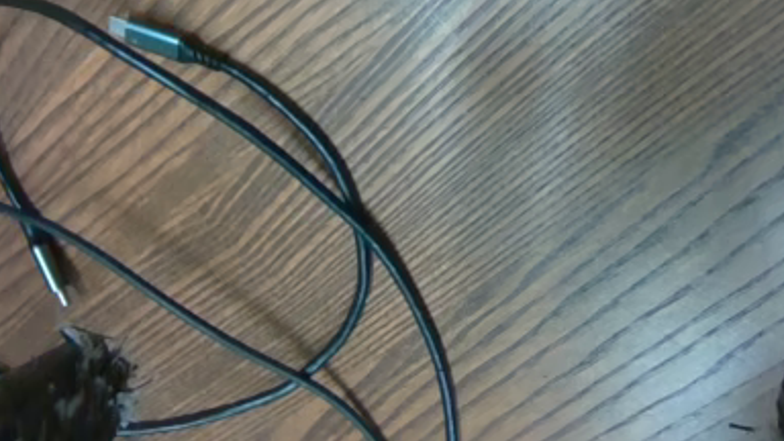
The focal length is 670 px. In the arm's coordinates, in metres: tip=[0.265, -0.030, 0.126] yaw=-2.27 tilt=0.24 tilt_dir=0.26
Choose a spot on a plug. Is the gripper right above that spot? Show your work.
Plug: at (150, 37)
Spot straight below the gripper: (543, 121)
Error right in the image ≈ -0.144 m
Error up in the image ≈ 0.023 m
Image right, in the arm's axes = (cos(yaw), sin(yaw)) = (cos(-2.27), sin(-2.27)) = (-0.644, -0.765)
Image up, in the arm's axes = (-sin(yaw), cos(yaw)) = (0.765, -0.644)
Move = error right × image right + error up × image up = -0.144 × (-0.644, -0.765) + 0.023 × (0.765, -0.644) = (0.110, 0.095) m
New position = tip + move = (0.265, -0.030) + (0.110, 0.095) = (0.375, 0.065) m
Distance to move = √(0.110² + 0.095²) = 0.145 m
Lined up (within 0.02 m)? 0.145 ≥ 0.02, so no
